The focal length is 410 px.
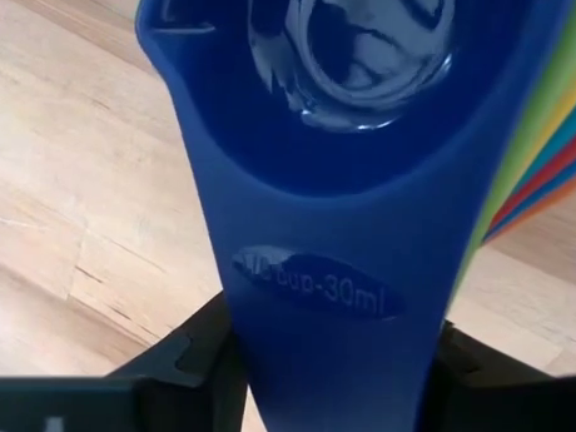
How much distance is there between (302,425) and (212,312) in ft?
0.101

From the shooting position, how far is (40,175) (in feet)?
0.532

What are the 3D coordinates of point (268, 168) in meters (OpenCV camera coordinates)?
(-0.003, -0.008, 0.065)

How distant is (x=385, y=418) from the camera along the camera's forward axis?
0.248 feet

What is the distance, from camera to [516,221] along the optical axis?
127 millimetres

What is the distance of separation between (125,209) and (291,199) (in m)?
0.115

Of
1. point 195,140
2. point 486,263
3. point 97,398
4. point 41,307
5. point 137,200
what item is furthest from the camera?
point 41,307

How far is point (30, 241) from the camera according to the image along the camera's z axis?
0.175 m

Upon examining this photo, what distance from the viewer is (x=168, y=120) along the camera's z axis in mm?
142

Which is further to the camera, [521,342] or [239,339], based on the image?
[521,342]

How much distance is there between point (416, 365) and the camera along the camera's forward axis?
0.069 m

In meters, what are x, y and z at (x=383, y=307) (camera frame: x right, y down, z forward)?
(0.015, 0.014, 0.065)

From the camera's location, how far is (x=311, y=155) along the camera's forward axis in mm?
66

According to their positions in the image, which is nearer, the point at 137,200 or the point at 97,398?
the point at 97,398

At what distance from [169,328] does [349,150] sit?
0.450ft

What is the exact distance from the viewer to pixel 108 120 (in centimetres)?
14.7

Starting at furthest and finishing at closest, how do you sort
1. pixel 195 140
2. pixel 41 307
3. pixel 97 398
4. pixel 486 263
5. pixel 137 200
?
1. pixel 41 307
2. pixel 137 200
3. pixel 486 263
4. pixel 195 140
5. pixel 97 398

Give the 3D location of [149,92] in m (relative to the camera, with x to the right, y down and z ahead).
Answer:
(-0.049, -0.043, 0.140)

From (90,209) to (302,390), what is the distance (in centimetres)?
12.3

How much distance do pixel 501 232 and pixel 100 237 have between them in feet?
0.487

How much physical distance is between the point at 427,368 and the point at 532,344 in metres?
0.095

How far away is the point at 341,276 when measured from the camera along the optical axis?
0.064 m

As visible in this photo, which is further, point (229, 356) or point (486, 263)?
point (486, 263)
